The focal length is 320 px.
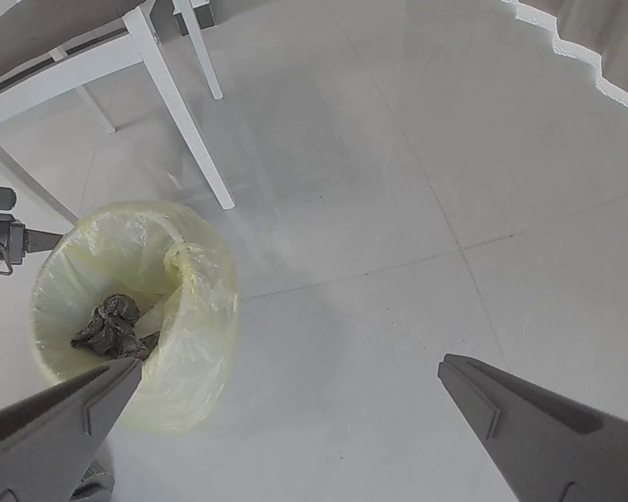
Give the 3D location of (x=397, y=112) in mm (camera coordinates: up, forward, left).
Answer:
(319, 710, -203)

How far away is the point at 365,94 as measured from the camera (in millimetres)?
747

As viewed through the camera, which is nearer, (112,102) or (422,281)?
(422,281)

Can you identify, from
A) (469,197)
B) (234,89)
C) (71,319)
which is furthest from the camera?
(234,89)

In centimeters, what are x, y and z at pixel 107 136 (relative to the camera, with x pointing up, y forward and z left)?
(31.7, 78.2, 59.5)

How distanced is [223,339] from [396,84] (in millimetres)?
736

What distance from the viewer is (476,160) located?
0.635 meters

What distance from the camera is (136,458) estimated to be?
0.446 m

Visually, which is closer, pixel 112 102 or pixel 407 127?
pixel 407 127

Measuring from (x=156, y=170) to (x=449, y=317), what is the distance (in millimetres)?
696

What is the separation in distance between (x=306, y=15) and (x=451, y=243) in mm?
943

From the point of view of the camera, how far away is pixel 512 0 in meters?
0.934

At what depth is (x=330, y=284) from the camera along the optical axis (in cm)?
55.5

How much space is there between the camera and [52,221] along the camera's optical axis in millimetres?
668

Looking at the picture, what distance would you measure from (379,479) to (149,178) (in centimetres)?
74.7

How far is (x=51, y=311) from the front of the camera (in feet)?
1.093

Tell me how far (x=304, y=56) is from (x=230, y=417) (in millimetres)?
912

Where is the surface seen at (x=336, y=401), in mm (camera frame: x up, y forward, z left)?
(-228, 476, -36)

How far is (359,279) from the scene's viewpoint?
0.554 metres

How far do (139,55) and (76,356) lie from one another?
38.4cm

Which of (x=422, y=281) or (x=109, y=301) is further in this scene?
(x=422, y=281)

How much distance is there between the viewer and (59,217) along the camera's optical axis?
0.530m

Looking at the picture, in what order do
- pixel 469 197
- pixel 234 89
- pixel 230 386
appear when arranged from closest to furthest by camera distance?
1. pixel 230 386
2. pixel 469 197
3. pixel 234 89
